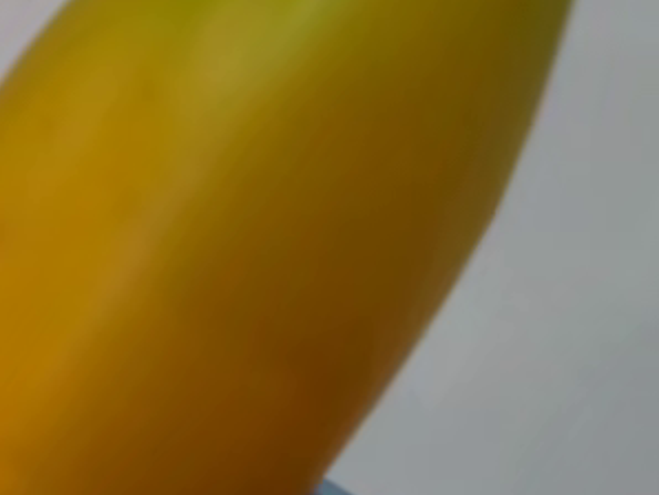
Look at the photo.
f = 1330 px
<question>How far from the camera would you say the spot at column 507, row 480 is? Give it in inches.</question>
<answer>12.4 in</answer>
<question>Of the spot at column 633, row 436 and the spot at column 609, row 87, which one is farther from the camera?</question>
<answer>the spot at column 609, row 87</answer>
<question>What's the depth of the spot at column 392, row 418 in this frame? Give it in inches.</question>
<answer>13.1 in</answer>
<question>The spot at column 485, row 290 is how far from the camera? Give it in inches.</question>
<answer>13.7 in</answer>
<question>Distance of the spot at column 615, row 211 relative to the spot at column 392, row 418? Give it in inches.</question>
<answer>3.2 in</answer>
<question>how far is the spot at column 633, row 436 from the spot at column 507, row 480 in real life
Give it in inches.</question>
<answer>1.2 in</answer>
